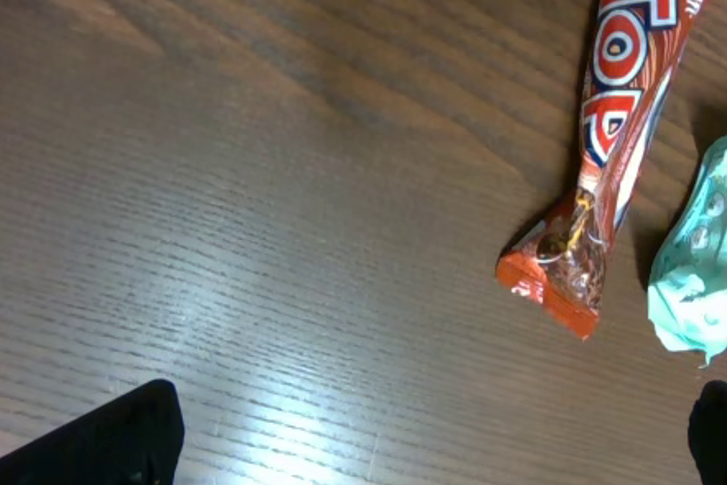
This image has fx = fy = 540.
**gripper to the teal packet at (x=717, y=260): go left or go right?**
right

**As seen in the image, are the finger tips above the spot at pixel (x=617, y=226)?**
no

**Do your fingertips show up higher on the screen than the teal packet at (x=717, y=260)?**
no

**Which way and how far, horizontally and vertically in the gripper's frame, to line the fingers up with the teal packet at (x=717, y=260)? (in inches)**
right 5.1, then down 2.0

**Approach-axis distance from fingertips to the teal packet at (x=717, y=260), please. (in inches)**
5.6

